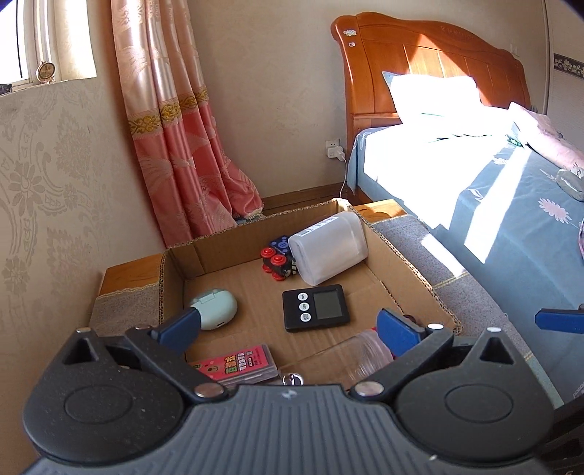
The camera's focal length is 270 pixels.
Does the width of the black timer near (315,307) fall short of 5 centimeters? no
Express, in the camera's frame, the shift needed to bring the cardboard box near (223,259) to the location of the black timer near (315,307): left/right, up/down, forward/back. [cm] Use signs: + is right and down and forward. (11.8, 4.8, -7.9)
